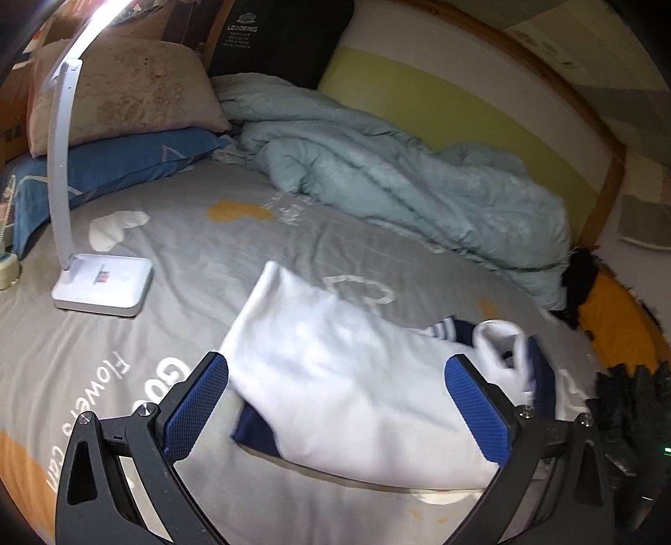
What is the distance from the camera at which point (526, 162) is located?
78.7 cm

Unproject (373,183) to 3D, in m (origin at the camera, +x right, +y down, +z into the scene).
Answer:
(0.096, -0.232, 0.590)

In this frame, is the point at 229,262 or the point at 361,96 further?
the point at 361,96

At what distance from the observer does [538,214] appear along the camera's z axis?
1.872 ft

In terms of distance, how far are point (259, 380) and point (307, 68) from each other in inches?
40.57

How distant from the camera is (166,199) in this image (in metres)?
0.422

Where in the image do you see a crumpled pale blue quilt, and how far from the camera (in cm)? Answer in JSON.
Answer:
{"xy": [399, 180], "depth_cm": 58.3}

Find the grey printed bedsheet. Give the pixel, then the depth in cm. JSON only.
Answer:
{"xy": [210, 252], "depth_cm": 34.2}

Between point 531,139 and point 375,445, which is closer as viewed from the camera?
point 375,445

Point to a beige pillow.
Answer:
(126, 92)

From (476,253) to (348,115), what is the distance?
21.67 inches

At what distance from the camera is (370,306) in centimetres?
37.9

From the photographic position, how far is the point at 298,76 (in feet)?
2.440

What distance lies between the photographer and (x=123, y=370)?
16.2 cm

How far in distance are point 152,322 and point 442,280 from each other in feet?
1.725

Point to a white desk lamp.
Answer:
(101, 281)

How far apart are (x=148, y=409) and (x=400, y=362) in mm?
233

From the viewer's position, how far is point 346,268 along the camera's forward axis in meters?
0.446

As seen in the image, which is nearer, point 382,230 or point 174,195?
point 174,195

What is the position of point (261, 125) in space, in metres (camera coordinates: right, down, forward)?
(-0.209, -0.447, 0.629)

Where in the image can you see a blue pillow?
[118,164]

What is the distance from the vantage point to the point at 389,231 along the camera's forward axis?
0.636 m

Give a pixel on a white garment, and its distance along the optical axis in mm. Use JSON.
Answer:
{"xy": [336, 356], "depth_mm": 219}
